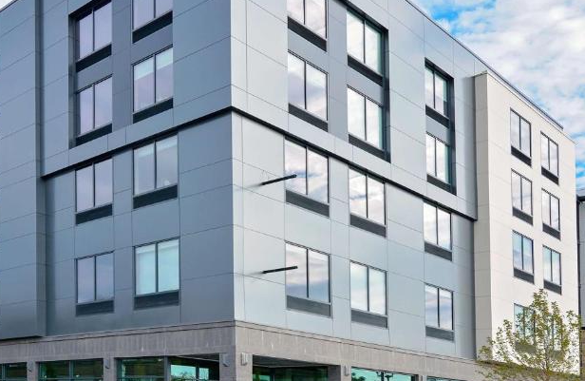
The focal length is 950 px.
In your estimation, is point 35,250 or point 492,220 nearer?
point 35,250

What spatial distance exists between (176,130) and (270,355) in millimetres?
7878

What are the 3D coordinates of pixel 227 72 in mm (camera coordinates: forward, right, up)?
(29445, -2021, 3663)

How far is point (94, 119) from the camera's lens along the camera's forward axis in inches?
1376

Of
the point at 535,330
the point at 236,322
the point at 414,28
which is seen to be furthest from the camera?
the point at 414,28

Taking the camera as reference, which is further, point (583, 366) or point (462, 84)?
point (462, 84)

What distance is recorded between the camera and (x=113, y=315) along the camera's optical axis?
32912mm

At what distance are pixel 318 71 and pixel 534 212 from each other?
1948 cm

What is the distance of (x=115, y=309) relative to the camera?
3284 centimetres

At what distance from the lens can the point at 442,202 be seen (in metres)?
41.6

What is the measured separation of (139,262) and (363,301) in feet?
28.3

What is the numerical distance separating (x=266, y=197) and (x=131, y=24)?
8424 millimetres

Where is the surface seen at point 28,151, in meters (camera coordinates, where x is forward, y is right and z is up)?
(37.21, -10.45, 1.53)

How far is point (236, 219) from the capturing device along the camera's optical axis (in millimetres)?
29169

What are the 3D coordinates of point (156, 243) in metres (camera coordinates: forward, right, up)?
(31.56, -4.53, -1.77)

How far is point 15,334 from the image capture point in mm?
36904

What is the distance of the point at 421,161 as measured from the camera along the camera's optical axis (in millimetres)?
40113

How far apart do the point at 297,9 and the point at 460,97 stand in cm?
1362

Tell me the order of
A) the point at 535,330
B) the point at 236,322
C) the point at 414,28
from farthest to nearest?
the point at 414,28 > the point at 535,330 > the point at 236,322

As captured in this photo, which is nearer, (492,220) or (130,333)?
(130,333)

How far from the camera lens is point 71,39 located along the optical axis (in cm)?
3615

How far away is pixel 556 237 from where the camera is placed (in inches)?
2042

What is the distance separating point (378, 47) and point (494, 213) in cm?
1066
